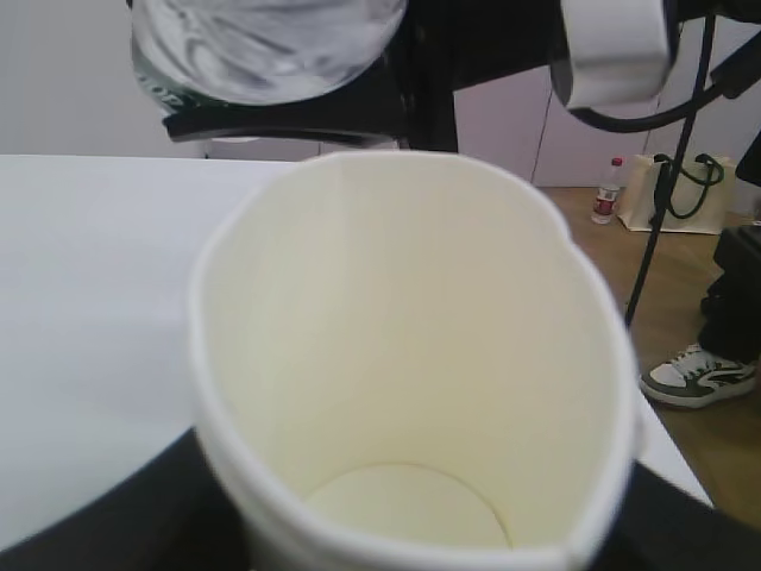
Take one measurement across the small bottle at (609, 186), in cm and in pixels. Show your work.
True size: about 21.5 cm
Endpoints: (599, 222), (619, 157)
Apparent size = sqrt((619 - 599)^2 + (222 - 157)^2) = 68 px
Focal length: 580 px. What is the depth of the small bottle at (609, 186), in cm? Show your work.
Depth = focal length * true size / apparent size = 580 * 21.5 / 68 = 183.4 cm
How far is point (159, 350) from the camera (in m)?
0.292
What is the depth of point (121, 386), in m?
0.270
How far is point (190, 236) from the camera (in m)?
0.390
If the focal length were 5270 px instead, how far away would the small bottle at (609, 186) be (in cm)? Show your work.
Depth = focal length * true size / apparent size = 5270 * 21.5 / 68 = 1666.2 cm
